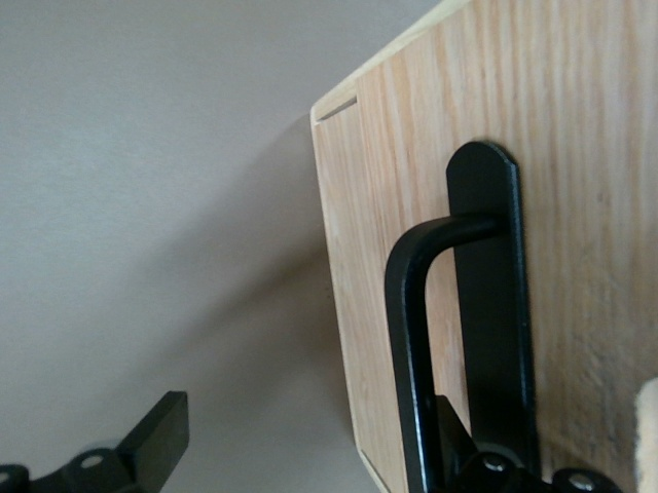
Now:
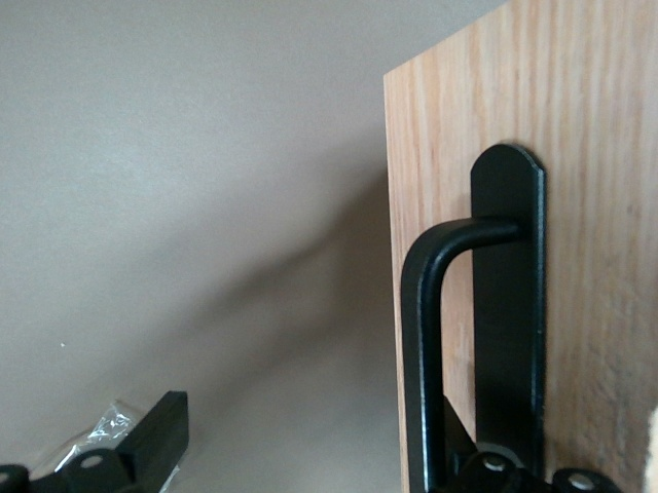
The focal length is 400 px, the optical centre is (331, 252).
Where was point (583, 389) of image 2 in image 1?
moved
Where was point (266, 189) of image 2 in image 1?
[67, 224]
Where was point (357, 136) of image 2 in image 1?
[175, 157]
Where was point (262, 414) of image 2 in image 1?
hidden
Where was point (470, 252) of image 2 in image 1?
moved
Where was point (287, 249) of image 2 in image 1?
[102, 288]
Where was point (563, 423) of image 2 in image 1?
moved
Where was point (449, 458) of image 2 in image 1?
on the gripper
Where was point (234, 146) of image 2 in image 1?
[18, 177]
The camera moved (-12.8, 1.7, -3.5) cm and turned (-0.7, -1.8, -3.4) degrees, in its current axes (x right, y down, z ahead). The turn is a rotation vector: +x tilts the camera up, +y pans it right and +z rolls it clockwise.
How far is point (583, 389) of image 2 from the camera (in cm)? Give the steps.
Same point in image 1: it moved, so can't triangulate
Depth by eye ≈ 10.5 cm
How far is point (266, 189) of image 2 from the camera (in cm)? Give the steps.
Same point in image 1: (67, 224)
Lens distortion: small
With the camera's turn undone = (67, 224) rotated by (0.7, 1.8, 3.4) degrees = (87, 205)
Parallax in x = 87 − 266 = -179 px
Pixels from centre = 87 − 331 = -244 px
Depth = (focal length × move right − pixels from centre × move ahead) / parallax = (400 × (-12.8) − (-244) × (-3.5)) / (-179) = (-5120 − 854) / (-179) = -5974 / (-179) = 33.4 cm
